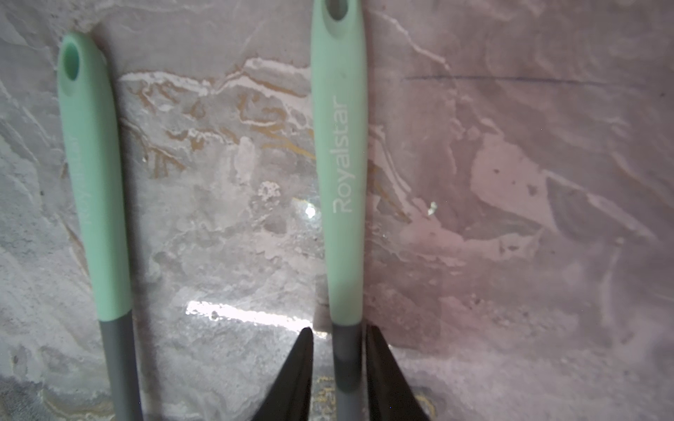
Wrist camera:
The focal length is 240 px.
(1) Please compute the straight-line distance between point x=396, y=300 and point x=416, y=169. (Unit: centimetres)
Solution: approx 4.9 cm
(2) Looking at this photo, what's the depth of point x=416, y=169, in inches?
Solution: Around 3.4 in.
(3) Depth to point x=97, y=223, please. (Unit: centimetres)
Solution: It's roughly 9.8 cm from the lens.
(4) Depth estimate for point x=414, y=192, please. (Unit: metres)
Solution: Looks like 0.088 m.
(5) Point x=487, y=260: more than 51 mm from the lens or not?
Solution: Yes.
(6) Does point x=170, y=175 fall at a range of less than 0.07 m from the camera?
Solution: No.
